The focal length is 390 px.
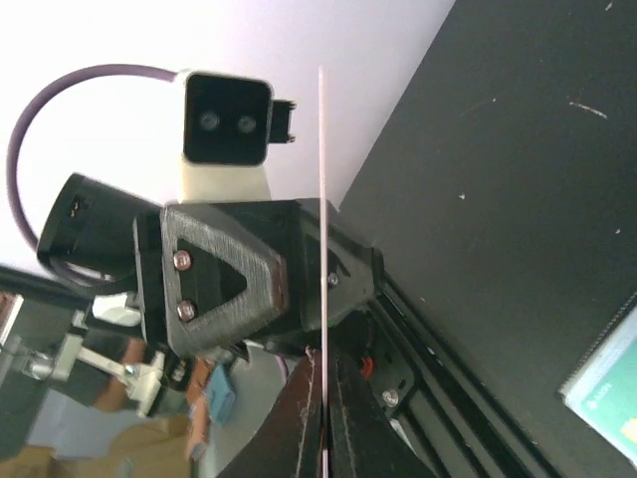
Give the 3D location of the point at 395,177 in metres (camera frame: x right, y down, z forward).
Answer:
(0.110, -0.085, 0.531)

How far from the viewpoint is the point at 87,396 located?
1.25 m

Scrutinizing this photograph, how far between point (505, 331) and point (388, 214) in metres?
0.24

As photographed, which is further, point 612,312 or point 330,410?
point 612,312

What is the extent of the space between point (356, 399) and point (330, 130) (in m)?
0.64

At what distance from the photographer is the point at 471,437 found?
29.8 centimetres

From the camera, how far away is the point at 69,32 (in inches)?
20.15

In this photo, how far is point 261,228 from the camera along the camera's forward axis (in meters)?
0.19

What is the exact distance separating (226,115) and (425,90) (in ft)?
1.44

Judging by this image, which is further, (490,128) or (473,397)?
(490,128)

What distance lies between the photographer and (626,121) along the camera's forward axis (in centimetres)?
28.3

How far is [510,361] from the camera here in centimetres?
29.5

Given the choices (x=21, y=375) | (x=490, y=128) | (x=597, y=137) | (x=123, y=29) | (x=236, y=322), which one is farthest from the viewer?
(x=21, y=375)

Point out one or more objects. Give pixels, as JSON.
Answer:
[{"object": "card", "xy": [322, 200]}]

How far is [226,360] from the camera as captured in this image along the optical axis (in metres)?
0.82

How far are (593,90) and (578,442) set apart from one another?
10.57 inches

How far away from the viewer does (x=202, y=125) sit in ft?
0.59

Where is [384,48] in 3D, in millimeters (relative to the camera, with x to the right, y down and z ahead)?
(115, -314, 634)
